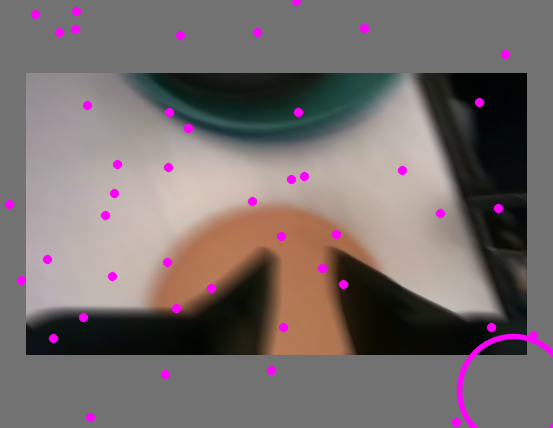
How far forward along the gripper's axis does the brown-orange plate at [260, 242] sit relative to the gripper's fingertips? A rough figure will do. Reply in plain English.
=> About 0.09 m.
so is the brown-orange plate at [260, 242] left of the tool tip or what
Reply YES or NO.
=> YES
